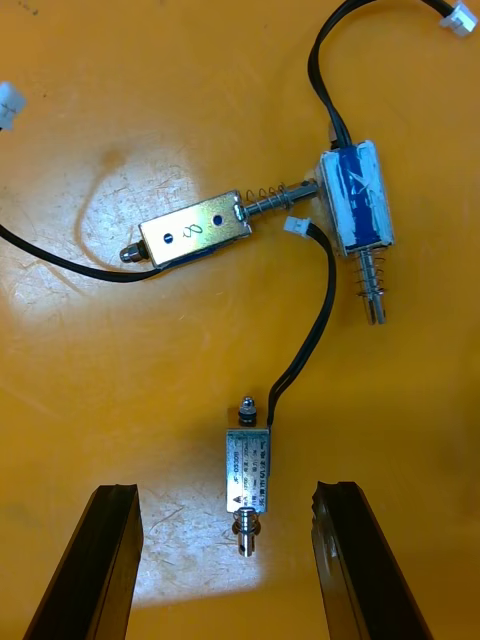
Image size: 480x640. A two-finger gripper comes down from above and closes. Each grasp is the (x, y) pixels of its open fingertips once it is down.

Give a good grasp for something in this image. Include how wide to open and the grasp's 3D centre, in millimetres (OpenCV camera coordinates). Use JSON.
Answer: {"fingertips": [[194, 471], [297, 474]], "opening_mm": 35, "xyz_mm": [5, 56, 135]}

